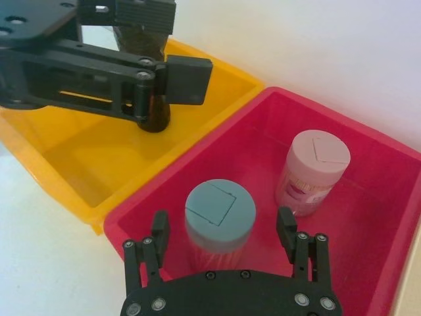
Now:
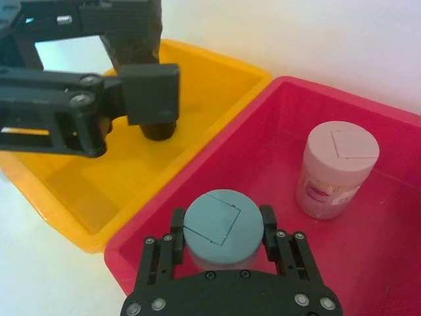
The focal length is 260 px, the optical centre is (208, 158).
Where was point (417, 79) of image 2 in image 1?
[385, 104]
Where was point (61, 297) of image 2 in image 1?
[53, 265]
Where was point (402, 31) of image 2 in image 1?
[377, 62]
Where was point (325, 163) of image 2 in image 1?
[305, 164]
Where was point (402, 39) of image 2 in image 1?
[377, 69]
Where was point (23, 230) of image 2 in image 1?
[16, 200]
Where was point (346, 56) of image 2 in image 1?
[330, 77]
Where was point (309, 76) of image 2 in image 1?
[297, 89]
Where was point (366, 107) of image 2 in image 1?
[343, 122]
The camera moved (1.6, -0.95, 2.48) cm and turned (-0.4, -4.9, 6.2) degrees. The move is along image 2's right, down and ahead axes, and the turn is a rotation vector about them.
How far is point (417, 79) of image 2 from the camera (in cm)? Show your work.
Same point in image 1: (385, 104)
Lens distortion: small
Corrected for the turn = (385, 104) rotated by (0.4, 4.9, -6.2) degrees = (412, 77)
Parallax in x = 412 − 417 = -5 px, too small to triangulate
Estimated depth ≈ 22.0 cm
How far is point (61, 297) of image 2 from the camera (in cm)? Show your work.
Same point in image 1: (53, 265)
Lens distortion: small
Corrected for the turn = (53, 265) rotated by (0.4, 4.9, -6.2) degrees = (94, 273)
Parallax in x = 94 − 61 = 33 px
Pixels from centre = 94 − 208 = -114 px
Depth = (focal length × move right − pixels from centre × move ahead) ÷ parallax = (260 × 1.6 − (-114) × 2.48) ÷ 33 = (416 − (-282.72)) ÷ 33 = 698.72 ÷ 33 = 21.2 cm
